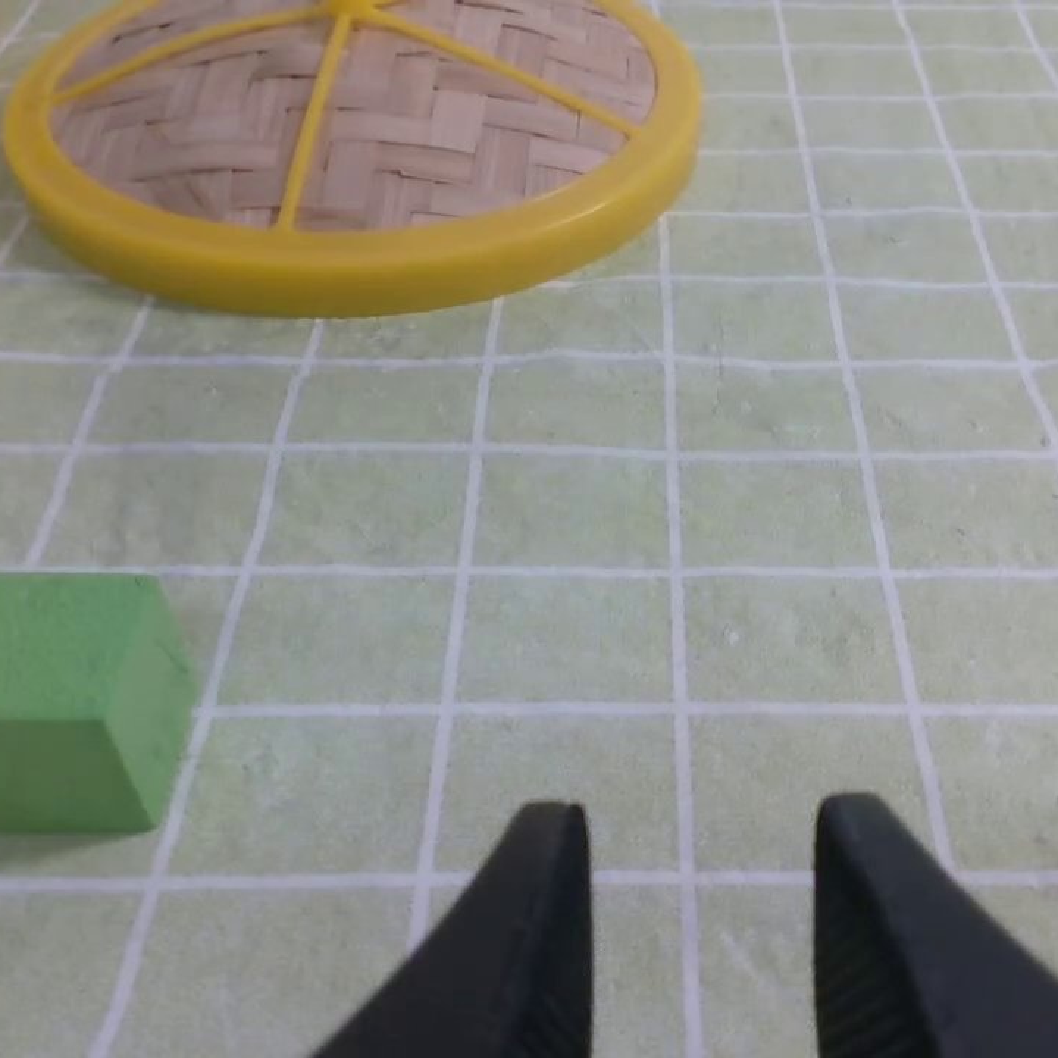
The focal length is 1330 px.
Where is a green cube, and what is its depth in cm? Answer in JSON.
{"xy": [52, 707], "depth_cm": 23.0}
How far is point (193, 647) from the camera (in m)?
0.29
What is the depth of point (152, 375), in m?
0.36
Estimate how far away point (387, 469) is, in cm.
33.1
